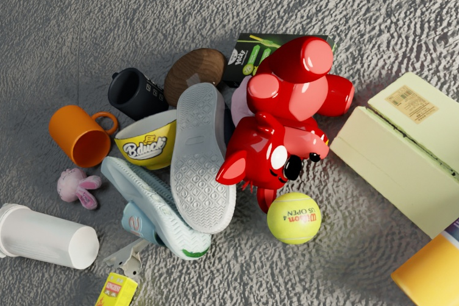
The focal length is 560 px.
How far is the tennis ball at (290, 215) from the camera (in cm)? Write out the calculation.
Edge pixels: (266, 218), (321, 218)
Physical span across the line of sight ≈ 6.8 cm
Span in pixels = 321 - 266 = 55 px
Depth = focal length * physical span / span in pixels = 560 * 6.8 / 55 = 69.2 cm
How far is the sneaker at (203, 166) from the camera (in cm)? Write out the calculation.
Edge pixels: (191, 85), (211, 234)
Physical span across the line of sight ≈ 21.3 cm
Span in pixels = sqrt((211 - 191)^2 + (234 - 85)^2) = 150 px
Depth = focal length * physical span / span in pixels = 560 * 21.3 / 150 = 79.5 cm
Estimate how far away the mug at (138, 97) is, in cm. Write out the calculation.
Edge pixels: (114, 73), (161, 112)
Physical span across the line of sight ≈ 10.3 cm
Span in pixels = sqrt((161 - 114)^2 + (112 - 73)^2) = 61 px
Depth = focal length * physical span / span in pixels = 560 * 10.3 / 61 = 94.6 cm
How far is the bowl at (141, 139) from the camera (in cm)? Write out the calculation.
Edge pixels: (113, 138), (174, 138)
Physical span across the line of sight ≈ 9.5 cm
Span in pixels = 174 - 113 = 61 px
Depth = focal length * physical span / span in pixels = 560 * 9.5 / 61 = 87.2 cm
